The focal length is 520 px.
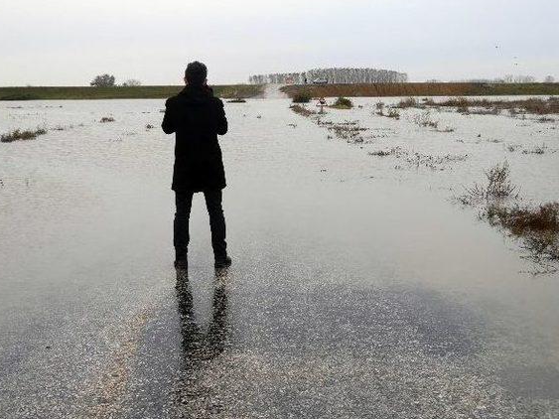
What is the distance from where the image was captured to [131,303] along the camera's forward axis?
5177 mm

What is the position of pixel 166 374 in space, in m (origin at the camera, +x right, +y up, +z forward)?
(-0.81, -1.18, 3.75)

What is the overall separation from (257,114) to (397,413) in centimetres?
3879

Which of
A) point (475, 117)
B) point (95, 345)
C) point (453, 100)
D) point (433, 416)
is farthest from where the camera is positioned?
point (453, 100)

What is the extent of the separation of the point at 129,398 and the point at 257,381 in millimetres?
852

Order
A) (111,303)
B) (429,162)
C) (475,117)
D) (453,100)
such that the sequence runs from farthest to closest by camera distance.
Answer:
(453,100) > (475,117) > (429,162) > (111,303)

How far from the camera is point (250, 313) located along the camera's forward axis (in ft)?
16.0

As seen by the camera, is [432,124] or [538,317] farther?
[432,124]

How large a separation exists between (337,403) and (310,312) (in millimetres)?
1554

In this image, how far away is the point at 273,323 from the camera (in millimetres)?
4653

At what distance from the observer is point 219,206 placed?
6214 millimetres

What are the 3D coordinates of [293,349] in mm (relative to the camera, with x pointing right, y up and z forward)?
(110, -1105, 4121)

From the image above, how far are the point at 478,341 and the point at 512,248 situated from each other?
3.15m

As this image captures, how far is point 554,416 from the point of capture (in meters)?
3.24

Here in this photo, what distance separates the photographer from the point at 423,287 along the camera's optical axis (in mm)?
5570

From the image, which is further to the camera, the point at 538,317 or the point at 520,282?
the point at 520,282

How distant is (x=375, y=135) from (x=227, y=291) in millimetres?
19943

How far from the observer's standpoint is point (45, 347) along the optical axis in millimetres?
4243

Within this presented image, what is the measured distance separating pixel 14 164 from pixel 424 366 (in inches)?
592

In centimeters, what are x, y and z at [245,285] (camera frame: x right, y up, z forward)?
(-36, -82, 565)

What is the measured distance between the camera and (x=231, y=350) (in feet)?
13.5

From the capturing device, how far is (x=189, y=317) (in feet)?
15.8

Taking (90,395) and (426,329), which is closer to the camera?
(90,395)
